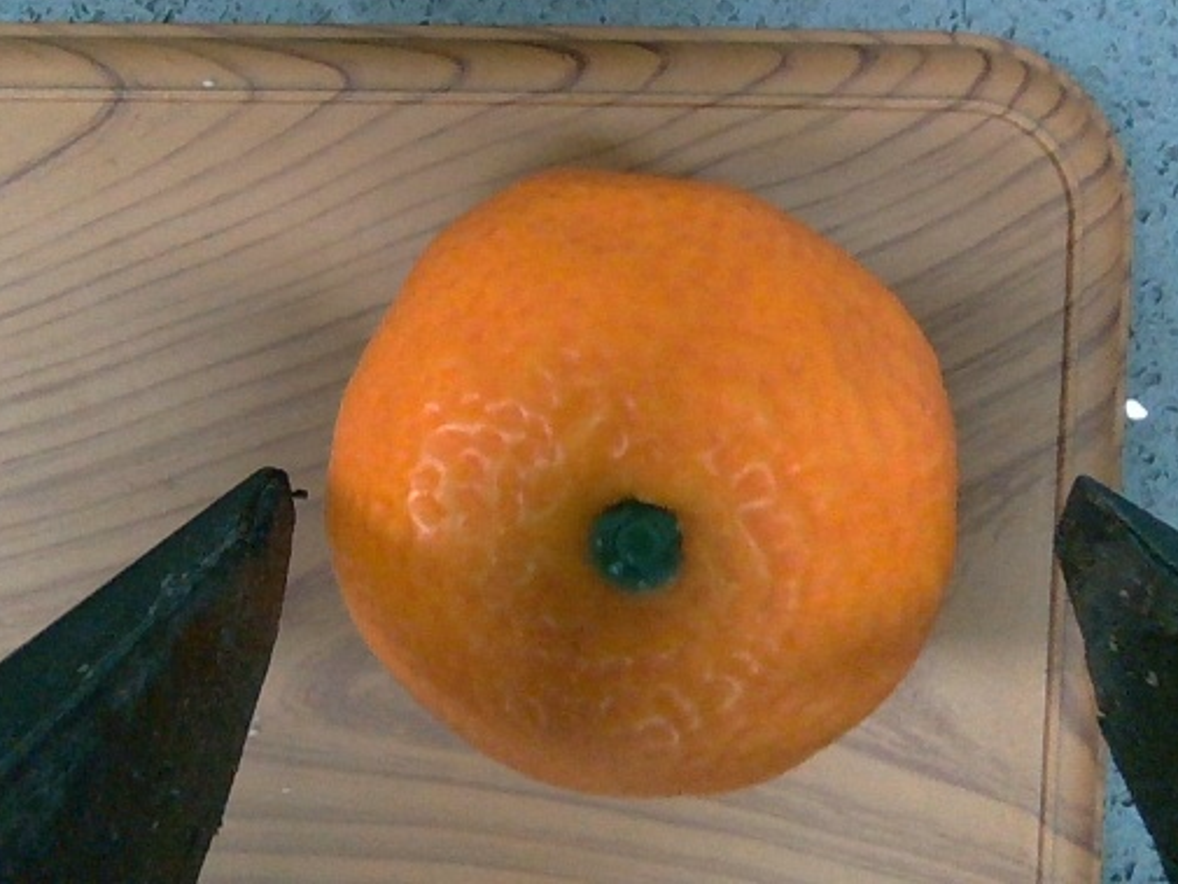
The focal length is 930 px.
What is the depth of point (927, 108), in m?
0.150
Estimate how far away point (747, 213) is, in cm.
9.7
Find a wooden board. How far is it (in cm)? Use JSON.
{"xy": [127, 243], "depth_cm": 15.2}
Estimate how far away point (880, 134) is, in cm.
15.0
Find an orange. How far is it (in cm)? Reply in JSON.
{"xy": [640, 476], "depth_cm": 8.4}
